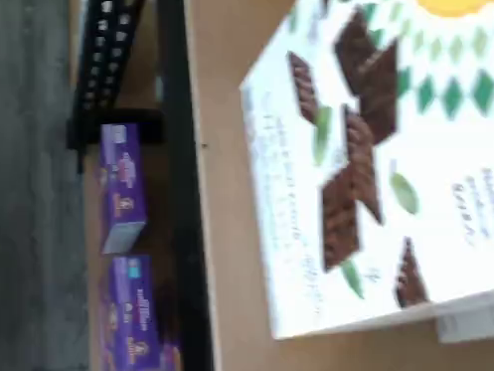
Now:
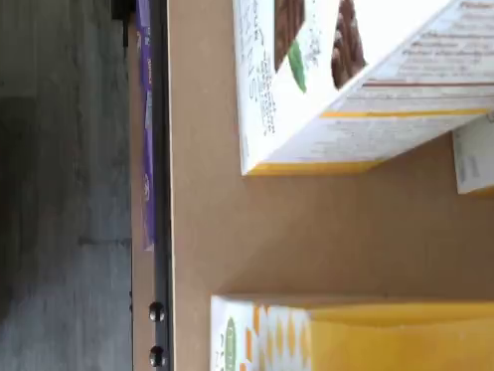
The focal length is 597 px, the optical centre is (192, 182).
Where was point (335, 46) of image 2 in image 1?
[398, 280]
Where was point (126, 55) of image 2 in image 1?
[81, 181]
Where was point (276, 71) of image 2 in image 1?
[325, 272]
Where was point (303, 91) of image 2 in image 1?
[361, 298]
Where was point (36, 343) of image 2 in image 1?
out of view
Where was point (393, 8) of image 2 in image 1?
[456, 276]
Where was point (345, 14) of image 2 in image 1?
[408, 263]
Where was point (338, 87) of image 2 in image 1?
[402, 307]
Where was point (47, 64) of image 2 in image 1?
[1, 193]
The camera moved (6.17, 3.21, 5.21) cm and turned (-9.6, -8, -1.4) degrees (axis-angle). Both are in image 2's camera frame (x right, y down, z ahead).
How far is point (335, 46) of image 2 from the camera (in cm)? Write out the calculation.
Same point in image 1: (398, 280)
Lens distortion: small
With the camera's turn undone = (398, 280) rotated by (9.6, 8, 1.4) degrees = (492, 188)
Disparity in x = 492 - 335 = 157 px
Pixels from centre = 492 - 192 = 300 px
Depth = (focal length · move right - pixels from centre · move ahead) / disparity = (597 · 6.17 - 300 · 5.21) / 157 = (3683.49 - 1563) / 157 = 2120.49 / 157 = 13.5 cm
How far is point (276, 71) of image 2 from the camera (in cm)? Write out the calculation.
Same point in image 1: (325, 272)
Lens distortion: small
With the camera's turn undone = (325, 272) rotated by (9.6, 8, 1.4) degrees = (413, 177)
Disparity in x = 413 - 276 = 137 px
Pixels from centre = 413 - 192 = 221 px
Depth = (focal length · move right - pixels from centre · move ahead) / disparity = (597 · 6.17 - 221 · 5.21) / 137 = (3683.49 - 1151.41) / 137 = 2532.08 / 137 = 18.5 cm
